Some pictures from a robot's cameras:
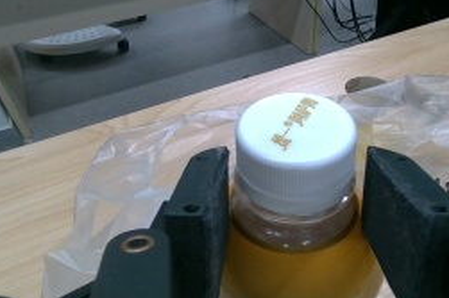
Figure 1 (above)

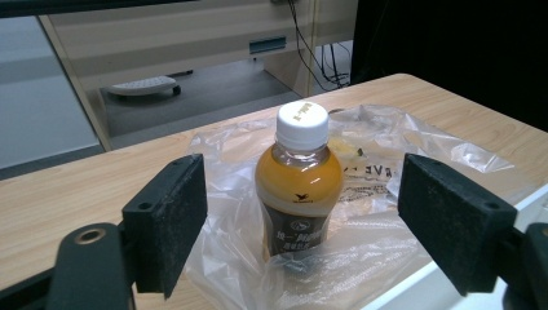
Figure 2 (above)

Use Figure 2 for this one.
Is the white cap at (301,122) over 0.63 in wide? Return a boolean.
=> true
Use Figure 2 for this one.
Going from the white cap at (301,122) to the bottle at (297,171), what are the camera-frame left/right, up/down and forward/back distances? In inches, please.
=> 0.0 to the left, 1.1 down, 0.5 forward
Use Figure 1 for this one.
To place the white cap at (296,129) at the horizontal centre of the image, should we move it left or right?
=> left
